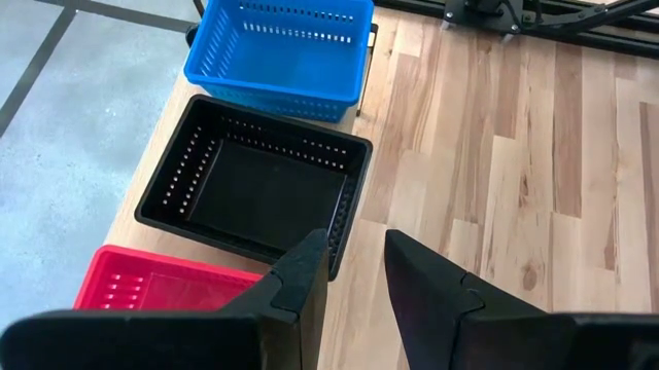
Suppose a camera move to centre the red basket @ column 136, row 279 is too small. Which side of centre will the red basket @ column 136, row 279 still be on, left or right? Return JSON.
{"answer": "left"}
Turning the camera which way, left or right, would succeed in moving the red basket @ column 136, row 279 toward the centre of the frame? Return JSON.
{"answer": "left"}
